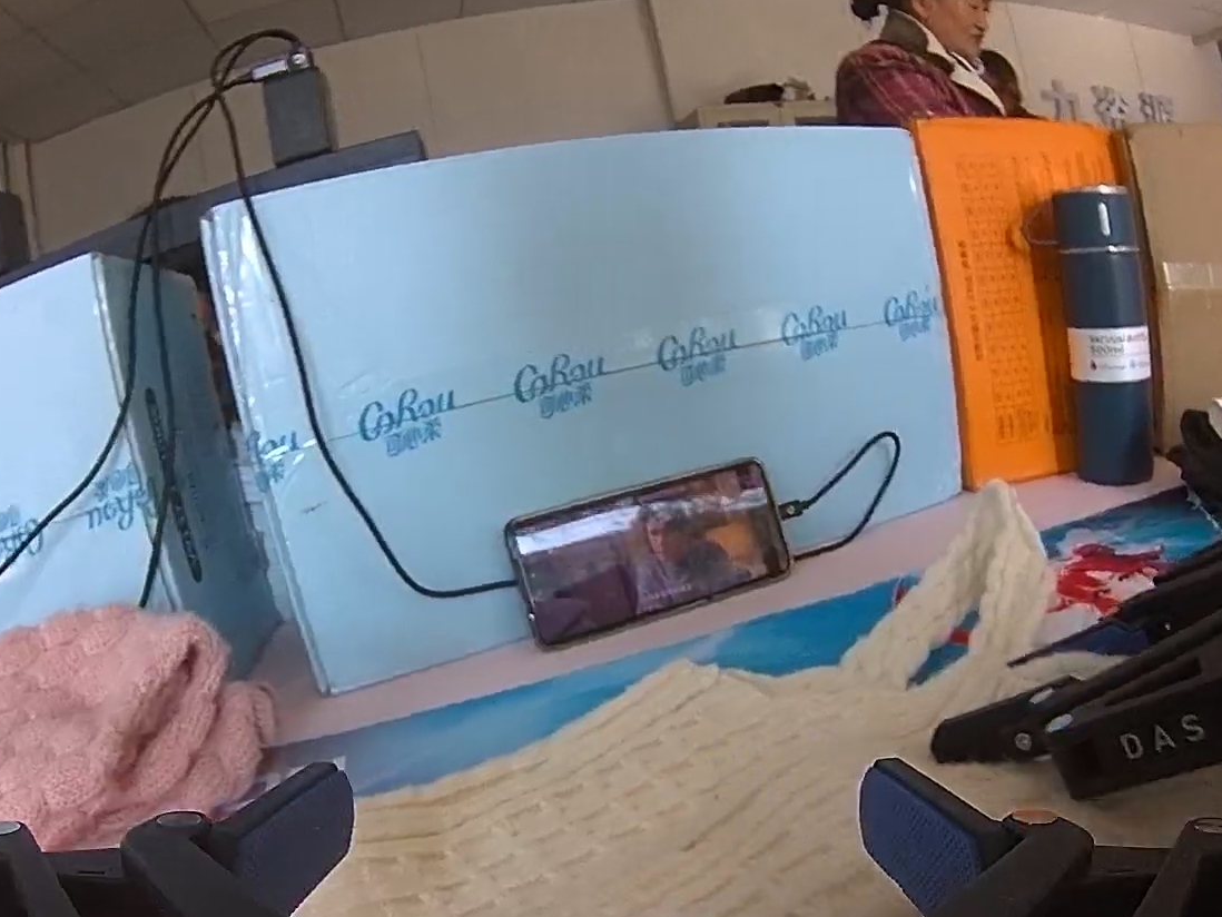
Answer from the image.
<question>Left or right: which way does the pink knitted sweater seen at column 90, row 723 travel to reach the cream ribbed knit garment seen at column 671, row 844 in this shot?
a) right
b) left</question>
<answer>a</answer>
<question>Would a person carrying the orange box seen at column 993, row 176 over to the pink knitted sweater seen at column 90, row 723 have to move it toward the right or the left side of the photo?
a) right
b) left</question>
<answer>b</answer>
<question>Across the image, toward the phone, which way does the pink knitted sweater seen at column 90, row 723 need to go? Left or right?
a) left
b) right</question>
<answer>b</answer>
